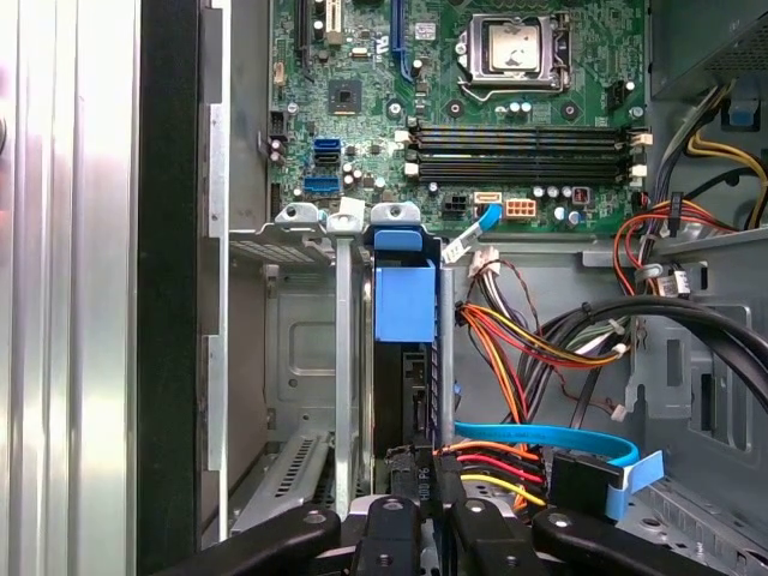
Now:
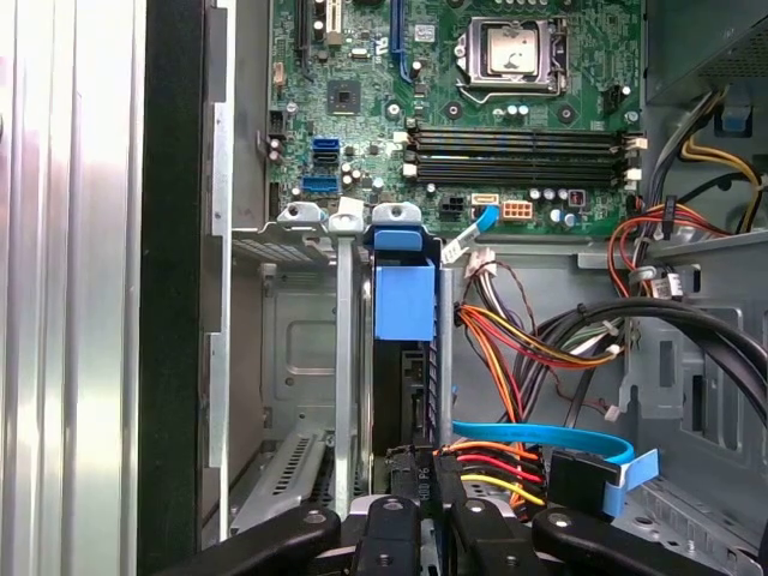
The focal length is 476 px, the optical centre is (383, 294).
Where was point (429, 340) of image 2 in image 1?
[430, 341]
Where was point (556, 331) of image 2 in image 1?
[560, 330]
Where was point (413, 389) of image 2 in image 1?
[414, 390]
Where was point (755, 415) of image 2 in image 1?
[765, 416]
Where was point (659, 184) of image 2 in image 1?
[665, 180]
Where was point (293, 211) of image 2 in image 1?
[291, 212]
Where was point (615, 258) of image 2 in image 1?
[620, 256]
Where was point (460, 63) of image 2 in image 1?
[461, 60]
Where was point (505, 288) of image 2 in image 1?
[509, 287]
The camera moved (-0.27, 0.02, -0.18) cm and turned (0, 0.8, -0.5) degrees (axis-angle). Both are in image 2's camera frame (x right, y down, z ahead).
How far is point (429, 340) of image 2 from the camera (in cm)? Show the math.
In image 1: (430, 341)
Lens distortion: small
Corrected for the turn = (430, 341) rotated by (0, -0.8, 0.5) degrees = (423, 341)
Disparity in x = 423 - 429 = -6 px, too small to triangulate
Estimated depth ≈ 17.0 cm
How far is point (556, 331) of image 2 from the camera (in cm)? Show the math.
In image 1: (560, 330)
Lens distortion: small
Corrected for the turn = (560, 330) rotated by (0, -0.8, 0.5) degrees = (552, 331)
Disparity in x = 552 - 556 = -4 px, too small to triangulate
Estimated depth ≈ 26.8 cm
